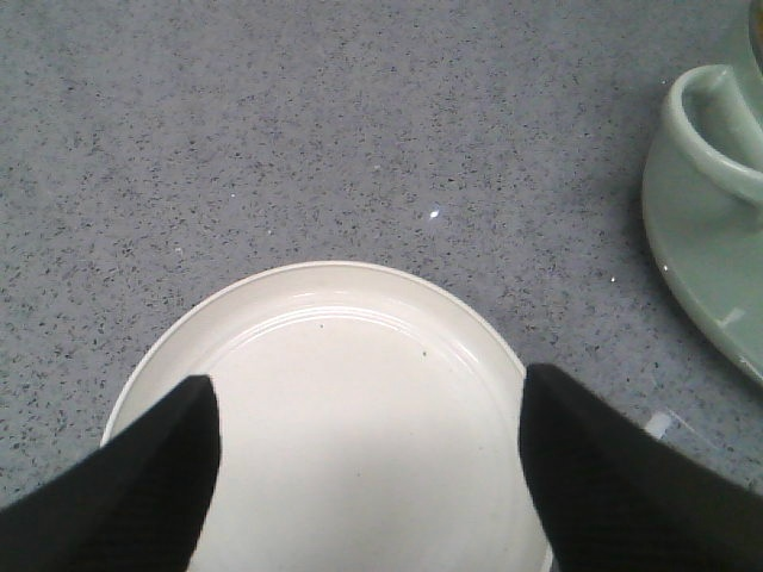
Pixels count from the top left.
What distance is the white plate from the camera at? Roughly is fine.
0.29 m.
Determine whether the gripper is lined up with the white plate to a tolerance of 0.04 m.
No.
